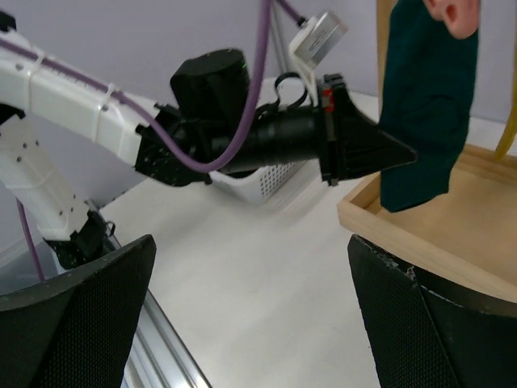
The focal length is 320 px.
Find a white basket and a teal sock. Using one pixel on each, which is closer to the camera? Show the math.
White basket: pixel (255, 187), depth ≈ 58.0 cm
Teal sock: pixel (430, 81), depth ≈ 28.7 cm
Depths: 28.7 < 58.0
Closer to the camera: teal sock
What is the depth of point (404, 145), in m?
0.321
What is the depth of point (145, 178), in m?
0.912
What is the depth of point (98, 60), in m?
0.730
